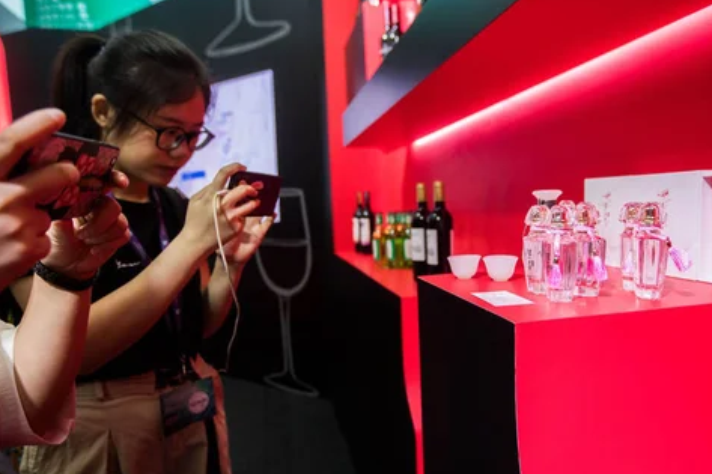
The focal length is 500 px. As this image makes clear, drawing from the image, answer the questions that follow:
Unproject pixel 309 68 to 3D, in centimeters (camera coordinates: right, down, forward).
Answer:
(-30, -111, 338)

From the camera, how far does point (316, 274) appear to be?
136 inches

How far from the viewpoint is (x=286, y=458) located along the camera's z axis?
260 centimetres

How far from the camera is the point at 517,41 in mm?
998

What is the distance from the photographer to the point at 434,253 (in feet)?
5.52

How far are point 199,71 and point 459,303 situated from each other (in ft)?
2.63

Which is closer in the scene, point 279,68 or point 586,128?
point 586,128

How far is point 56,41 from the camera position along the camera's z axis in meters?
3.49

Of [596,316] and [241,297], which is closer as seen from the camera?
[596,316]

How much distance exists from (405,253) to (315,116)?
1595 millimetres

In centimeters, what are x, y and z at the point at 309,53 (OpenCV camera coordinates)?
(-30, -121, 336)

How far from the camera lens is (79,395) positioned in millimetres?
983

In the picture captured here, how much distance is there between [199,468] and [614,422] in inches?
33.4

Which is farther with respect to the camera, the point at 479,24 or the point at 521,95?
the point at 521,95

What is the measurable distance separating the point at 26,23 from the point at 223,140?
1383mm

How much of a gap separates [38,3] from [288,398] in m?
3.05

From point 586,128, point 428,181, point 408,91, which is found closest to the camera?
point 586,128

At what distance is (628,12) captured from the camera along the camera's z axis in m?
0.85

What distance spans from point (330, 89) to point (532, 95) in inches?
83.0

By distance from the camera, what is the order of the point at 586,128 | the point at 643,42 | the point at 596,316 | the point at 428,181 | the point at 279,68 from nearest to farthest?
the point at 596,316 < the point at 643,42 < the point at 586,128 < the point at 428,181 < the point at 279,68

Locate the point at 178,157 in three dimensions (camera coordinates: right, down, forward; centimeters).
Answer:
(-39, -18, 114)

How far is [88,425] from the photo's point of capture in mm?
970

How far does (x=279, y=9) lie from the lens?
133 inches
